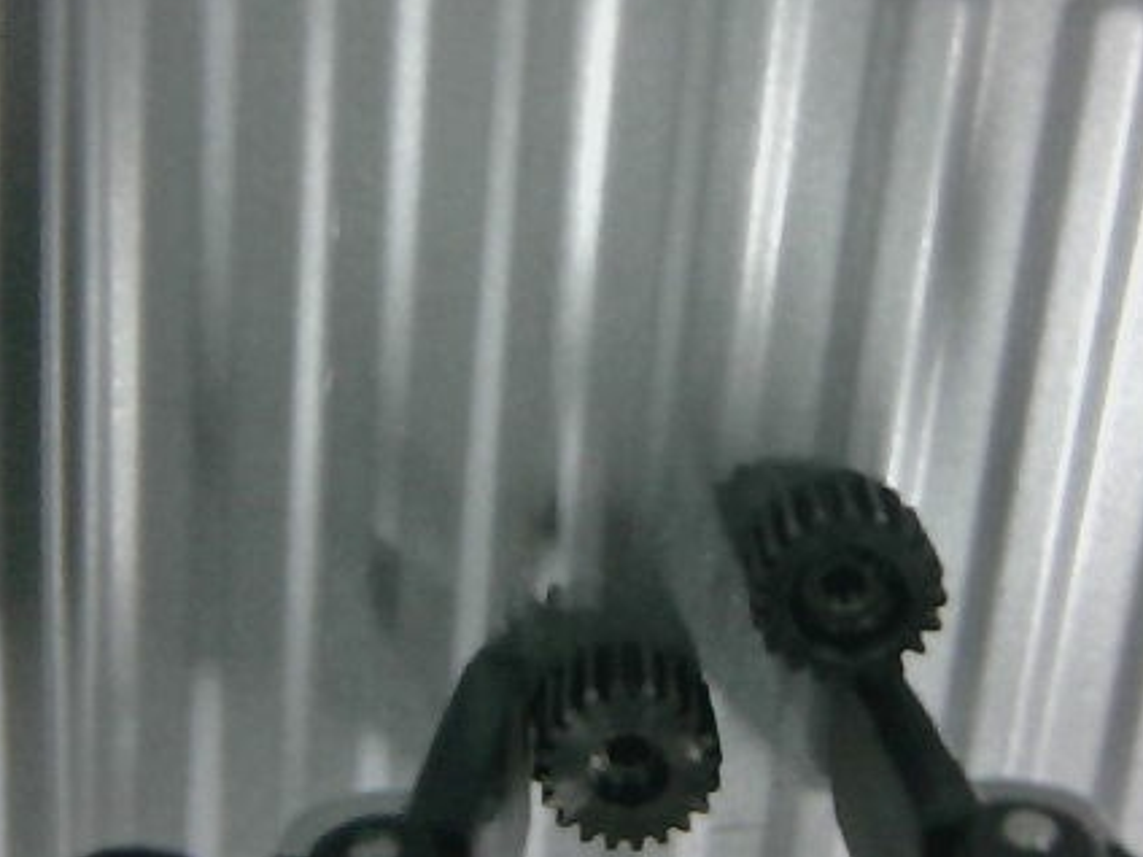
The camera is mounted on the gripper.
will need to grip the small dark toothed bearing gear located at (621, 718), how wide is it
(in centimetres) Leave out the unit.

2

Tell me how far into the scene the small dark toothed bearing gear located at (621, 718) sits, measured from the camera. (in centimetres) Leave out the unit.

14

